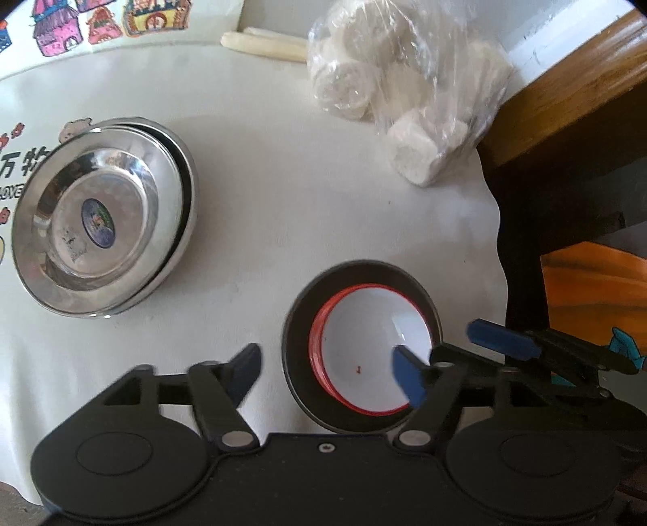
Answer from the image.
### Compare the depth of pixel (322, 302) and pixel (265, 281). Which is farther?
Pixel (265, 281).

### Determine whether pixel (461, 299) or pixel (282, 292) is closer to the camera.
Pixel (282, 292).

### How far apart, point to point, are pixel (265, 281) and pixel (322, 302)? In centimeters, please.
About 6.6 cm.

### Are the camera and pixel (138, 173) separated by more than 10 cm? True or false?
True.

### what depth is pixel (381, 66) at
In centimeters, please.
About 23.3 cm.

